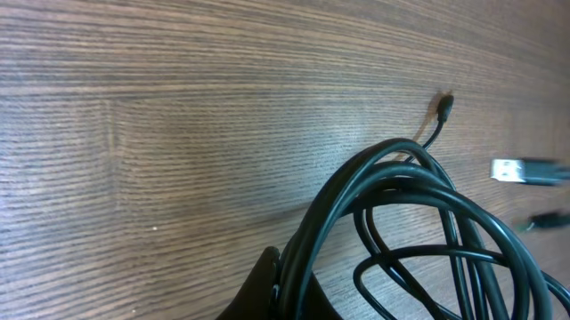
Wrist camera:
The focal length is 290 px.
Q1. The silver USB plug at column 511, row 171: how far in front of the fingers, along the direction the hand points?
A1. 0.175 m

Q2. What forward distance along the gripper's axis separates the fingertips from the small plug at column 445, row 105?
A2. 0.144 m

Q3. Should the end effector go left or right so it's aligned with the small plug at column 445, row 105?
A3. right

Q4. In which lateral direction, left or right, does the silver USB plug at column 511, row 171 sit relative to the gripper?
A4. right

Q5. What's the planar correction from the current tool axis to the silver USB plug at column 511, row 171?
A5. right by 0.220 m, down by 0.059 m

